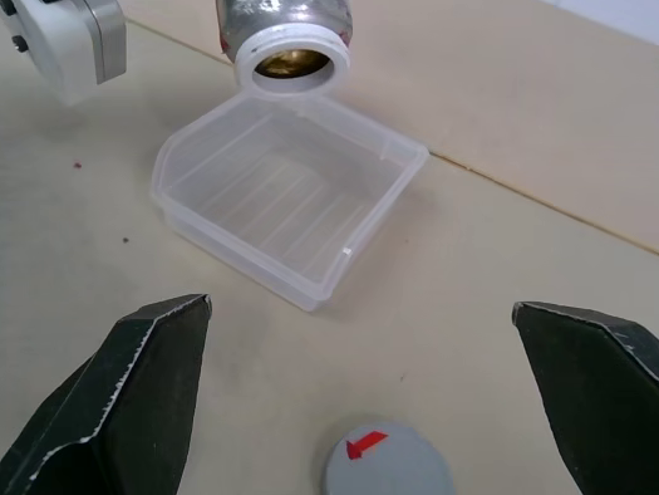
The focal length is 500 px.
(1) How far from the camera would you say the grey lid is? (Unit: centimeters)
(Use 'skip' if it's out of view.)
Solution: 17.5 cm
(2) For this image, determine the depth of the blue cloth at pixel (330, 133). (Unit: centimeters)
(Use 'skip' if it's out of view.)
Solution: skip
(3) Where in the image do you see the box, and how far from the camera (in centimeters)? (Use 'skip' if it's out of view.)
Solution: (288, 196), 27.1 cm
